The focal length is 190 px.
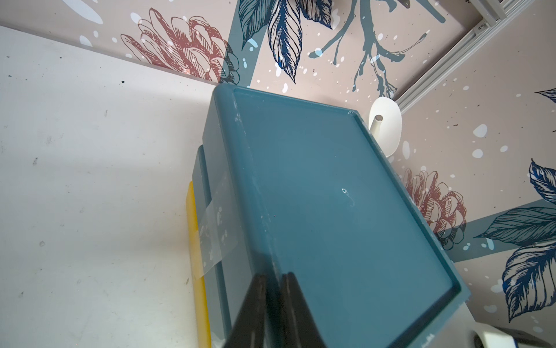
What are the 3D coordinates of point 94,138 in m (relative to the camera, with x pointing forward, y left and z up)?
(0.314, 0.290, 0.048)

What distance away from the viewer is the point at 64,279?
0.727ft

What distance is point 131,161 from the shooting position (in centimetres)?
32.0

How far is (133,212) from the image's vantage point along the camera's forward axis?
284 mm

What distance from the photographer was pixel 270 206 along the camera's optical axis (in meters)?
0.124

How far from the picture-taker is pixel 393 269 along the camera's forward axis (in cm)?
14.8

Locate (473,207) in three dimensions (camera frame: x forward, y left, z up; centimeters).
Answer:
(57.1, -58.4, -10.2)

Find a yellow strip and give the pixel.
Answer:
(197, 256)

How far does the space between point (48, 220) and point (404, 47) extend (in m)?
0.886

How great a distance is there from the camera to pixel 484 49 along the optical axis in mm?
567

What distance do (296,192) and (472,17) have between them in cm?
83.5

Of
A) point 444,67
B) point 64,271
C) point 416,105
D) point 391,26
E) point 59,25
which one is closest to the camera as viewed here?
point 64,271

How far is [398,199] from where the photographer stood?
0.644ft

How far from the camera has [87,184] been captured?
277mm

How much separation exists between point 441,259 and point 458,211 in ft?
1.954

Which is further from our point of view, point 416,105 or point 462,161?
point 416,105

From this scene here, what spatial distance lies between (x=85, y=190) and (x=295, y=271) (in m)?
0.322

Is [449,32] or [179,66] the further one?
[449,32]
